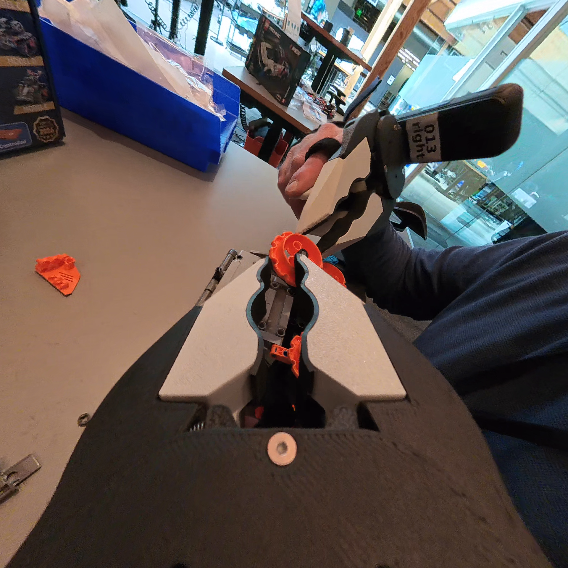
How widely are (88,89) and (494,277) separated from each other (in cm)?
61.2

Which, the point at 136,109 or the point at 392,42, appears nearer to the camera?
the point at 136,109

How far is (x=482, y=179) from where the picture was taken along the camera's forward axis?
352.8 cm

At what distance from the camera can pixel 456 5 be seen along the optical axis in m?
4.27

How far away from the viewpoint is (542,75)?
281.2cm

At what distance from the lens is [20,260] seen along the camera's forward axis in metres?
0.22

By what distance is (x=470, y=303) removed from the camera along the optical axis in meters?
0.31

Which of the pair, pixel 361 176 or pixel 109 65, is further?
pixel 109 65

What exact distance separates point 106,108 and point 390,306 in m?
0.57

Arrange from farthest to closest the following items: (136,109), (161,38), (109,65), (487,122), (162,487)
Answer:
1. (161,38)
2. (136,109)
3. (109,65)
4. (487,122)
5. (162,487)

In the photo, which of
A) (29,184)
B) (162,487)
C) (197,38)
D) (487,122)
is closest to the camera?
(162,487)

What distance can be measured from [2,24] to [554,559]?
1.985 feet

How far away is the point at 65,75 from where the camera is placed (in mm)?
333

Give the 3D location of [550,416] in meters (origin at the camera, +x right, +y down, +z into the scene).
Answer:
(0.210, 0.104, 0.187)

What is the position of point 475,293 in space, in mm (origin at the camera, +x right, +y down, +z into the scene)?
(250, 13, 311)

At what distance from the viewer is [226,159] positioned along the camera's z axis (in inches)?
19.95

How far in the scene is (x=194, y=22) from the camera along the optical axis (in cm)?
327.0

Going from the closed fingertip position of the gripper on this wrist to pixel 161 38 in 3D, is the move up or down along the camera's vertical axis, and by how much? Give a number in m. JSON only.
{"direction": "up", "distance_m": 0.423}

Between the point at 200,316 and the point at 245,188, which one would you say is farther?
the point at 245,188

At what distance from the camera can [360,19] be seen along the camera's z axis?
4.39 metres

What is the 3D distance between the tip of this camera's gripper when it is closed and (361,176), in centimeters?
10.0

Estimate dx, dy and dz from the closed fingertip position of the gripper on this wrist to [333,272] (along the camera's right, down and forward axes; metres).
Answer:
(0.046, 0.005, 0.068)

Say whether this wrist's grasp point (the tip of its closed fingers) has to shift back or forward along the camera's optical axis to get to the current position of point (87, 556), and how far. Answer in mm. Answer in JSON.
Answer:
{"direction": "back", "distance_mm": 115}

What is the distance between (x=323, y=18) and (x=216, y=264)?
595.0 centimetres

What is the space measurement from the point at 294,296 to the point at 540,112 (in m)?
4.50

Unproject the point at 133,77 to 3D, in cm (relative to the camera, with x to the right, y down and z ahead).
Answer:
(-20.6, -28.4, 32.7)

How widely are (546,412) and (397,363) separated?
0.23 metres
